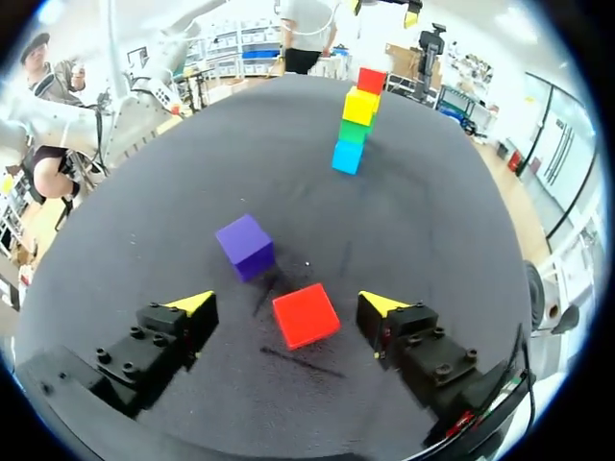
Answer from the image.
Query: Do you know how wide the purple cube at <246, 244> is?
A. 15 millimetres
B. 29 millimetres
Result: B
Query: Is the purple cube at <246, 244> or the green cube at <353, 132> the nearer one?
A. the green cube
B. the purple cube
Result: B
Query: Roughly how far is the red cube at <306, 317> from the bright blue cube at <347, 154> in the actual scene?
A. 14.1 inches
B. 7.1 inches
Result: B
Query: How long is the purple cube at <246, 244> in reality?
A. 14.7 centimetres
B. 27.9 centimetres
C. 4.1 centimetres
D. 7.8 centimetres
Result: C
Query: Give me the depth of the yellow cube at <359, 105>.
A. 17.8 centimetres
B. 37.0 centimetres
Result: A
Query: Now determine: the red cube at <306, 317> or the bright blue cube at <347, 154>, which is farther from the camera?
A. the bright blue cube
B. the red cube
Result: A
